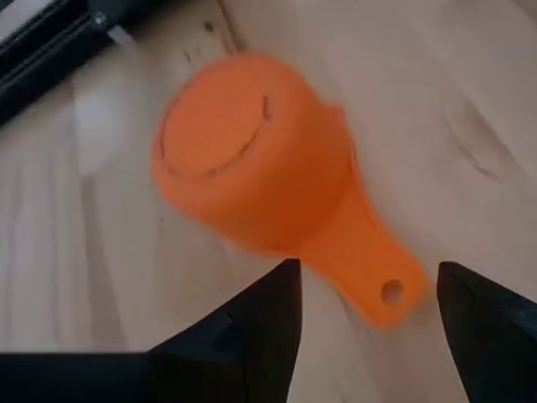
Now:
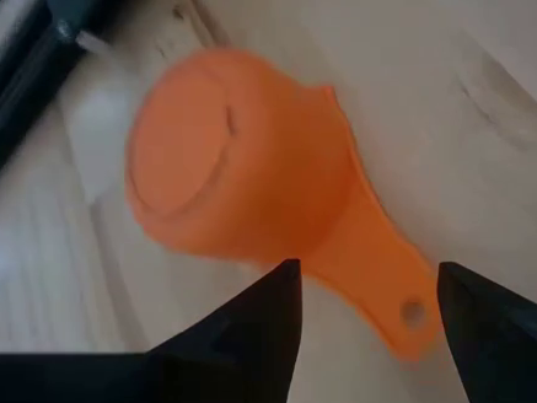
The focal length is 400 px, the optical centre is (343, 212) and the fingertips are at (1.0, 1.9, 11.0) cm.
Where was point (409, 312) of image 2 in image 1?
[389, 293]
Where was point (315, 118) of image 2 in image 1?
[329, 125]
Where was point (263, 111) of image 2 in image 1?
[294, 107]
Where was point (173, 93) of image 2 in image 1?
[217, 81]
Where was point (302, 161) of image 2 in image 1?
[317, 154]
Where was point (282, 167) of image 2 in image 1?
[301, 154]
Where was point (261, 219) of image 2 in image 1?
[274, 194]
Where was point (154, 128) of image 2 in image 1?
[193, 105]
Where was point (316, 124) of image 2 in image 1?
[329, 130]
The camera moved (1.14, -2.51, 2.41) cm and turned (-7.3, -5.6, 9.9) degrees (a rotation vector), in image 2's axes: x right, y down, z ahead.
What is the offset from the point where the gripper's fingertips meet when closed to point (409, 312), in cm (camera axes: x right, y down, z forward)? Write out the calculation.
Same point in image 1: (389, 293)
Lens distortion: small
Corrected for the turn = (389, 293) rotated by (7.3, 5.6, -9.9) degrees = (437, 230)
Disparity in y = 230 - 312 = -82 px
Pixels from centre = 230 - 212 = 18 px
Depth = (focal length × move down - pixels from centre × move ahead) / disparity = (400 × (-2.51) - 18 × 2.41) / (-82) = (-1004 - 43.38) / (-82) = -1047.38 / (-82) = 12.8 cm
Right of the camera = (x - centre x) × depth / focal length = (409 - 343) × 12.8 / 400 = 2.1 cm
Down from the camera = (y - centre y) × depth / focal length = (312 - 212) × 12.8 / 400 = 3.2 cm
Offset = (right, down, depth) - fingertips = (2.1, 3.2, 12.8) - (1.0, 1.9, 11.0) = (1.1, 1.3, 1.8) cm
Is that point where the fingertips would close? no
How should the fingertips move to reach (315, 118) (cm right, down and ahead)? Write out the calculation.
Same point in image 1: (329, 125)
Lens distortion: small
Corrected for the turn = (329, 125) rotated by (7.3, 5.6, -9.9) degrees = (348, 71)
Disparity in y = 71 - 118 = -47 px
Pixels from centre = 71 - 212 = -141 px
Depth = (focal length × move down - pixels from centre × move ahead) / disparity = (400 × (-2.51) - (-141) × 2.41) / (-47) = (-1004 - (-339.81)) / (-47) = -664.19 / (-47) = 14.1 cm
Right of the camera = (x - centre x) × depth / focal length = (315 - 343) × 14.1 / 400 = -1.0 cm
Down from the camera = (y - centre y) × depth / focal length = (118 - 212) × 14.1 / 400 = -3.3 cm
Offset = (right, down, depth) - fingertips = (-1.0, -3.3, 14.1) - (1.0, 1.9, 11.0) = (-2.0, -5.2, 3.1) cm
Is that point where the fingertips would close? no
